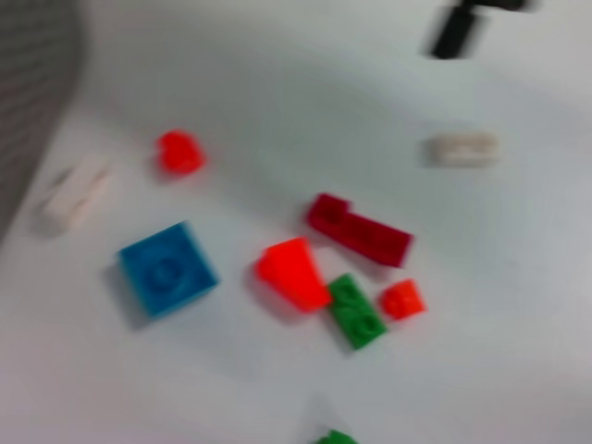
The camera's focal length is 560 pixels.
The surface at (80,293) lies at roughly 23.9 centimeters from the camera.
The distance from the camera to the surface at (108,337) is 23.6 centimeters.
The camera sees the surface at (218,112) at a depth of 28.0 centimeters.
The camera sees the surface at (406,393) at a depth of 25.4 centimeters.
The surface at (445,238) is at a depth of 28.3 centimeters.
The distance from the camera to the surface at (326,227) is 26.3 centimeters.
Straight-line distance, the surface at (108,337) to the surface at (218,112): 11.9 centimeters.
Along the camera's viewing axis, the surface at (321,318) is 25.7 centimeters out.
